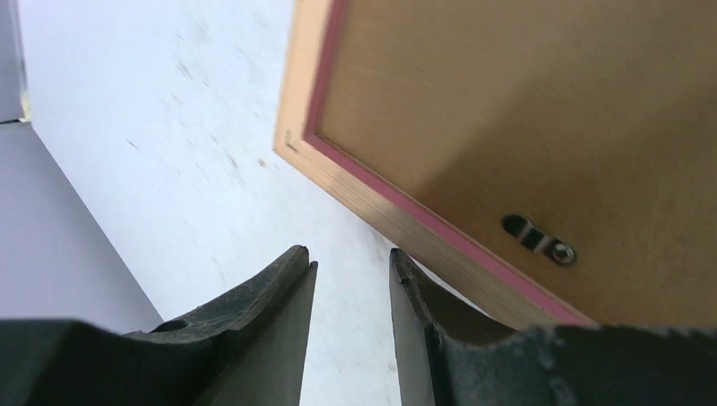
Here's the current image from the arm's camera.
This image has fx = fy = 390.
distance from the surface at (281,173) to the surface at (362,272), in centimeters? 6.6 centimeters
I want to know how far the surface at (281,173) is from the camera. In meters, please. 0.201 meters
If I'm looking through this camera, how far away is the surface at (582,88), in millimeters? 101 millimeters
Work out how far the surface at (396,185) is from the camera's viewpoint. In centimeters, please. 15.1 centimeters
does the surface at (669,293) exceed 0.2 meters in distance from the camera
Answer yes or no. No
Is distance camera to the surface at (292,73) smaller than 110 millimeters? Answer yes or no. No
